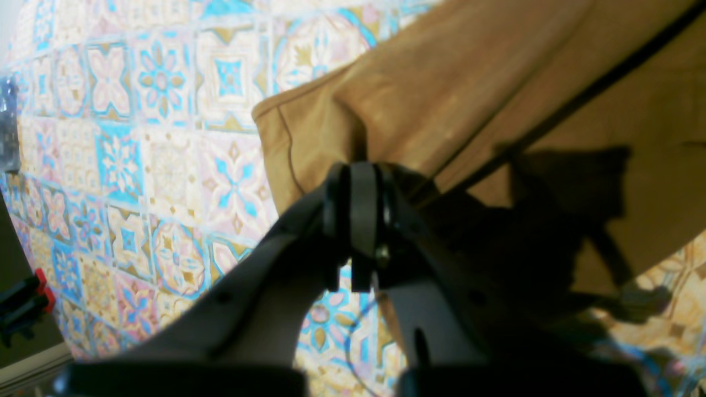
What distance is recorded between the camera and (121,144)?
1.105 ft

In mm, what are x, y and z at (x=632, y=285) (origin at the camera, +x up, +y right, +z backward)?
(-42, 134, -145)

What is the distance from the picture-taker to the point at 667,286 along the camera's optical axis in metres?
0.143

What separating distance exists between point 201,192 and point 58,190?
1.050ft

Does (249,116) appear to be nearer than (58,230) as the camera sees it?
Yes

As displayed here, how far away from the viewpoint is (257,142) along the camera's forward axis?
245 mm

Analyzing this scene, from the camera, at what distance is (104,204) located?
0.372 meters

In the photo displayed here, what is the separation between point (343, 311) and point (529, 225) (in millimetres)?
149

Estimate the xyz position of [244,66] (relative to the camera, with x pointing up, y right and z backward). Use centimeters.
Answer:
(10.7, -9.2, -23.9)

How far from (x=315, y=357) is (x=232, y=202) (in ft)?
0.502

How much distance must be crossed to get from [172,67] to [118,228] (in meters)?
0.217

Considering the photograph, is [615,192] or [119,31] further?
[119,31]

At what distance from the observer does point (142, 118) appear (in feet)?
1.021

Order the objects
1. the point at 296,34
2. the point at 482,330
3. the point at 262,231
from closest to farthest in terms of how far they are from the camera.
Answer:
the point at 482,330
the point at 296,34
the point at 262,231

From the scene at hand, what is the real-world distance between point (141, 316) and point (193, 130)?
0.262 m

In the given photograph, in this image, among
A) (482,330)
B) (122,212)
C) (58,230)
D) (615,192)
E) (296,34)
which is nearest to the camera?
(482,330)

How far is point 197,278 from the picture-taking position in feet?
1.018

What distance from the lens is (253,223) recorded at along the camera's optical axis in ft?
0.858

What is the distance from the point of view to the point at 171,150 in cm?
29.6

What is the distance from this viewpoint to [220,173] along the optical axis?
0.270 meters

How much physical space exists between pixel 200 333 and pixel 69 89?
492mm

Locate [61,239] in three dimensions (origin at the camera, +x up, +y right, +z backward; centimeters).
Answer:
(-5.8, -44.9, -44.5)

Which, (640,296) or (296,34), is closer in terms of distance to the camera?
(640,296)
